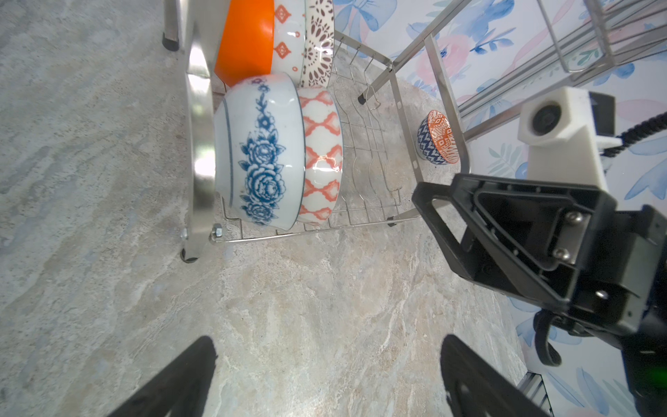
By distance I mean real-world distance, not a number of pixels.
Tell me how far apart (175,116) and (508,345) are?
0.770 meters

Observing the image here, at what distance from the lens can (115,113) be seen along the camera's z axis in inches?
8.78

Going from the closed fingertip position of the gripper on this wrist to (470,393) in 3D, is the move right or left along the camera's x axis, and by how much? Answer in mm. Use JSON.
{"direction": "right", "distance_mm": 47}

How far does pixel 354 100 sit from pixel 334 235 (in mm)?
259

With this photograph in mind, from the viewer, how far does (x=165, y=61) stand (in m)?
0.262

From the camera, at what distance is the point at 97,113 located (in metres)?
0.216

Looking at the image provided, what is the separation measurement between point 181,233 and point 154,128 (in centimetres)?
10.6

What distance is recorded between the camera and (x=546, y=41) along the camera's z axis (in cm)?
56.1

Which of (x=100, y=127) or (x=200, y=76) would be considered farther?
(x=100, y=127)

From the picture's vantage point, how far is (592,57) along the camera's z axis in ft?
1.779

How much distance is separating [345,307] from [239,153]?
0.803ft

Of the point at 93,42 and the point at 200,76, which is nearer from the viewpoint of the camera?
the point at 200,76

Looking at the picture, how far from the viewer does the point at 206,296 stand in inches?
9.00

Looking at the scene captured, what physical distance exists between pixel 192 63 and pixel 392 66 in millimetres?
361

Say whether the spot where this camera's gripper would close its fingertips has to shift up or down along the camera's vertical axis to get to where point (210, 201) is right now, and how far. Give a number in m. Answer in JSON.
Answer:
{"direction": "up", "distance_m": 0.057}

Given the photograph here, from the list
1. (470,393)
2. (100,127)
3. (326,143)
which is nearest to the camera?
(470,393)

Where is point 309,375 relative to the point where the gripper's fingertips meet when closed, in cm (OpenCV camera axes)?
(-2.1, 12.2, 17.2)

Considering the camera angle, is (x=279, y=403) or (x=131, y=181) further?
(x=279, y=403)

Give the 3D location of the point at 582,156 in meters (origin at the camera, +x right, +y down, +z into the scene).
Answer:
(0.164, -0.034, 0.151)

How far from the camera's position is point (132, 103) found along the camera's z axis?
23.3cm

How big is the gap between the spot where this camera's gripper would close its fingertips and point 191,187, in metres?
0.099

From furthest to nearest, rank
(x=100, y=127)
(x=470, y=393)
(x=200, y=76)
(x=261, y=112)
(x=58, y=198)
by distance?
(x=100, y=127) > (x=58, y=198) > (x=261, y=112) > (x=200, y=76) > (x=470, y=393)

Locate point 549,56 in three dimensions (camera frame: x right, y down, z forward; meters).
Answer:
(0.546, -0.364, 0.578)

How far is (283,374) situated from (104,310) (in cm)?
17.1

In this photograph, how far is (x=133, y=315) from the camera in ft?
0.641

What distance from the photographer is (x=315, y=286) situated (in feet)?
0.984

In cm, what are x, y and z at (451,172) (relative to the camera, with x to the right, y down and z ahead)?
(32.0, -10.0, 60.9)
